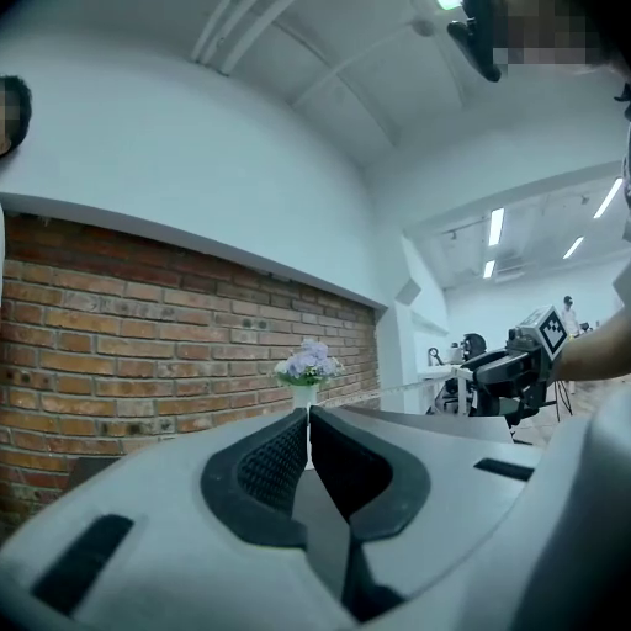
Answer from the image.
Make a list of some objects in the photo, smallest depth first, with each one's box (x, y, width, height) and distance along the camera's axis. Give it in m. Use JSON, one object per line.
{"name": "purple flower bouquet", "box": [275, 340, 68, 47], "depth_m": 0.403}
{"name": "white vase", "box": [290, 385, 29, 85], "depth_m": 0.473}

